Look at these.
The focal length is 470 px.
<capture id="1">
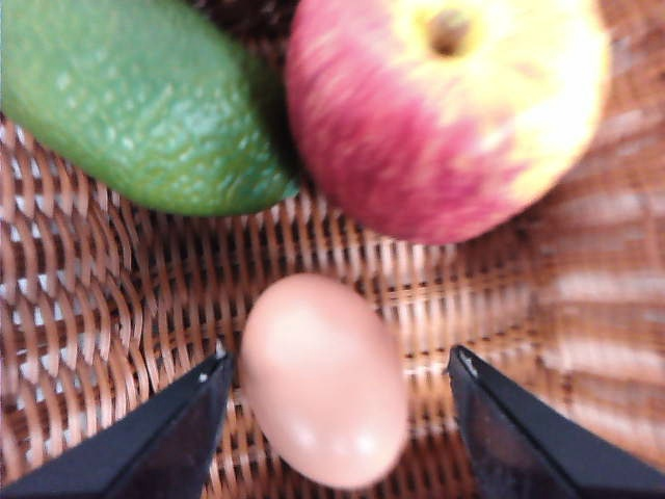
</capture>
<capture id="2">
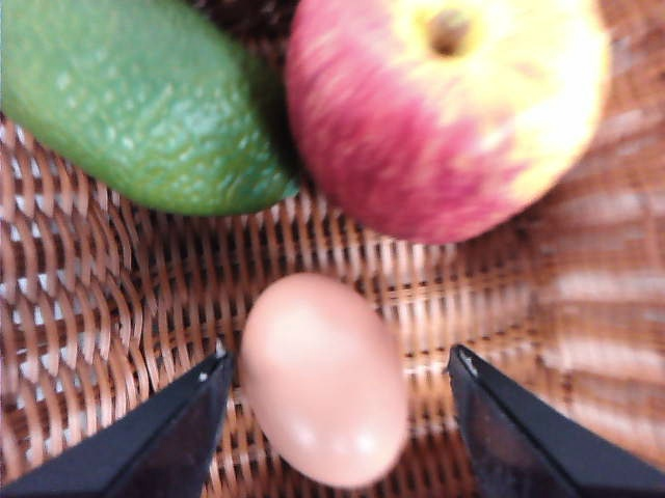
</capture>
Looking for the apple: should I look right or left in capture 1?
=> right
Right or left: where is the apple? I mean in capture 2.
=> right
